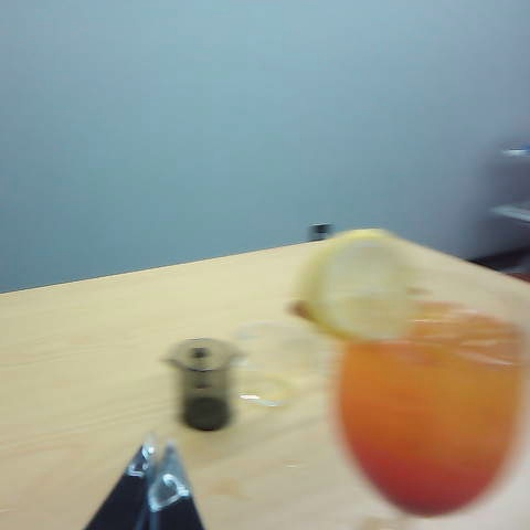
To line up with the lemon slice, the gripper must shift right.
